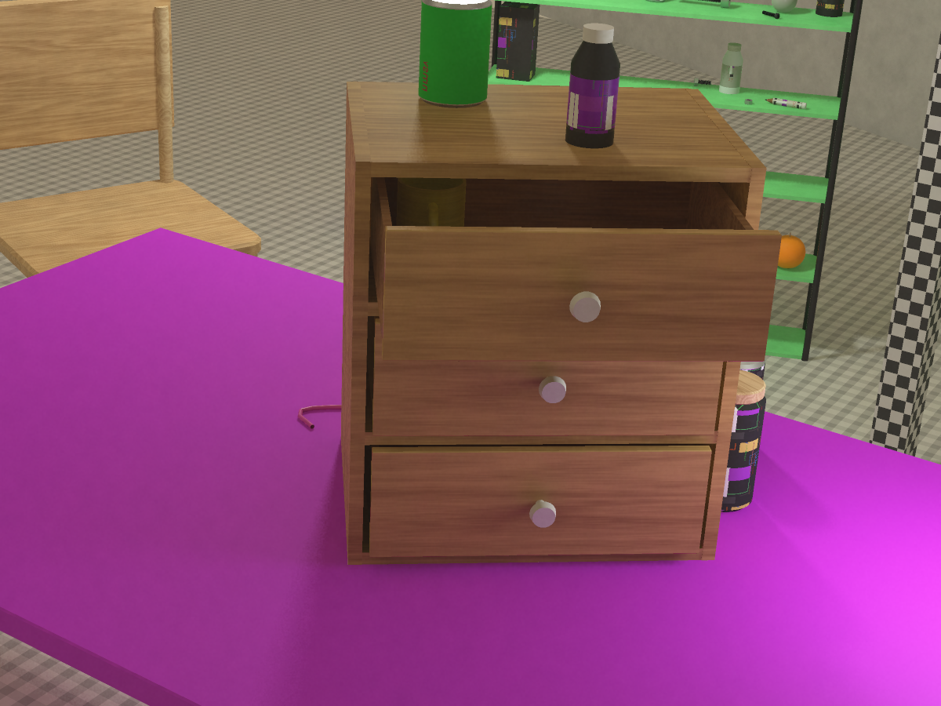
What's the range from the camera to the bottle at (593, 89) (m)? Return JSON.
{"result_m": 1.53}

For the log: distance between the can at (455, 52) and the spot at pixel (460, 495) (m)? Return JSON.
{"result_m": 0.46}

Along the viewing direction, how far away is the spot at pixel (597, 480) (m)? Return JSON.
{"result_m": 1.64}

Distance of the can at (455, 52) from camera < 0.81 meters? Return JSON.
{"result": false}

Is the spot at pixel (561, 366) in front of the spot at pixel (231, 477), as seen from the camera? Return JSON.
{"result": true}

How far is the spot at pixel (684, 224) from me, looking through this camera (m)? Return JSON.
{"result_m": 1.70}

What's the distance to the spot at pixel (618, 539) from the camera position (m)? Return JSON.
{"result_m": 1.67}

